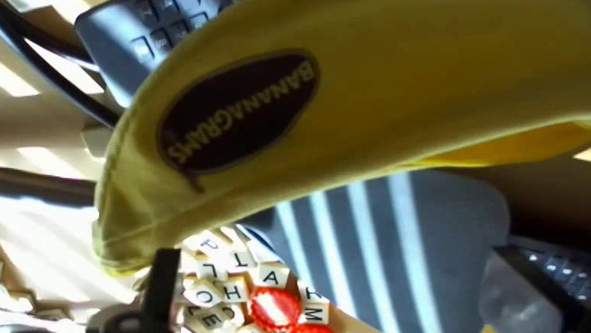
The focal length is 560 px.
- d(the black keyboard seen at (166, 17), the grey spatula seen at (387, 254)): 14.1 centimeters
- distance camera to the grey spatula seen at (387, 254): 25.8 centimeters
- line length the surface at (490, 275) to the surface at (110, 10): 17.0 centimeters
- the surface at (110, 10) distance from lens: 22.3 centimeters
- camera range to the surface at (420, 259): 25.0 centimeters
